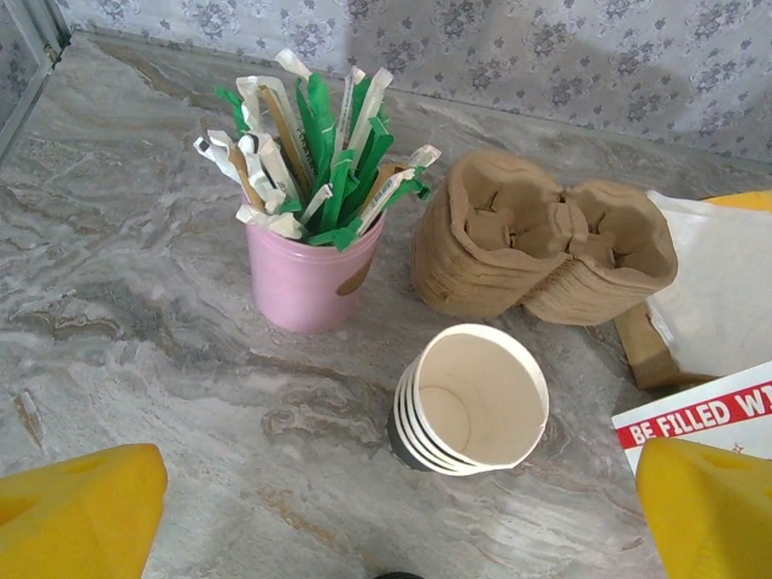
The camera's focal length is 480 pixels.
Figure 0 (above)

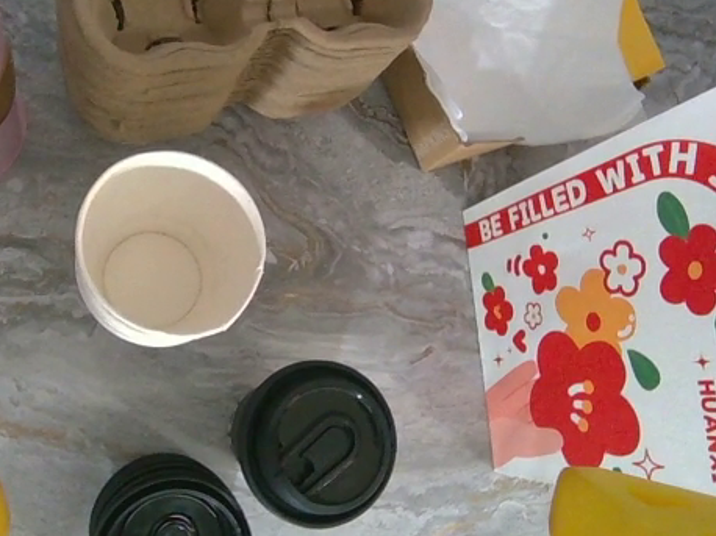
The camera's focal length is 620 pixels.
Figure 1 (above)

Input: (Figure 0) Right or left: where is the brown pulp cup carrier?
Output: right
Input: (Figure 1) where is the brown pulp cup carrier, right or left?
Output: left
